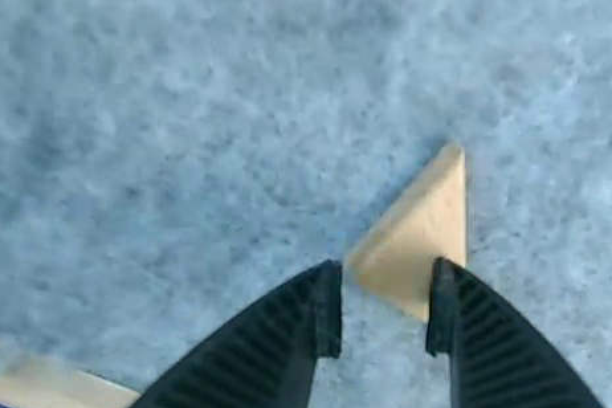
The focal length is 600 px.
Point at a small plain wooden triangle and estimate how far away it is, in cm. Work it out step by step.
Location: (421, 232)
Edge pixels: (380, 297), (465, 175)
Size in pixels = sqrt((465 - 380)^2 + (297 - 175)^2) = 149 px
Actual size: about 3.1 cm
Distance from the camera = focal length * actual size / size in pixels = 600 * 3.1 / 149 = 12.5 cm
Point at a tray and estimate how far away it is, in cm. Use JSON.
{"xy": [19, 384], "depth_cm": 13.4}
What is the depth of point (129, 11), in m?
0.105
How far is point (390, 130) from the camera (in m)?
0.116
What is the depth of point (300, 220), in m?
0.125
